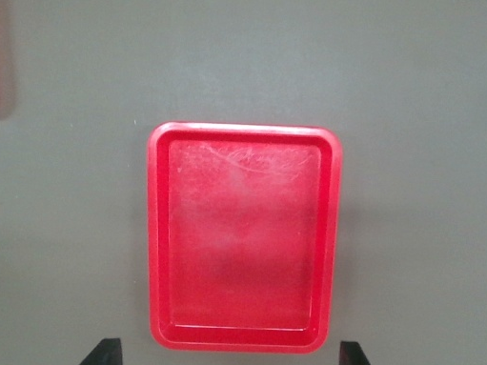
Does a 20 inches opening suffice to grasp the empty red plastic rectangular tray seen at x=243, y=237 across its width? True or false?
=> true
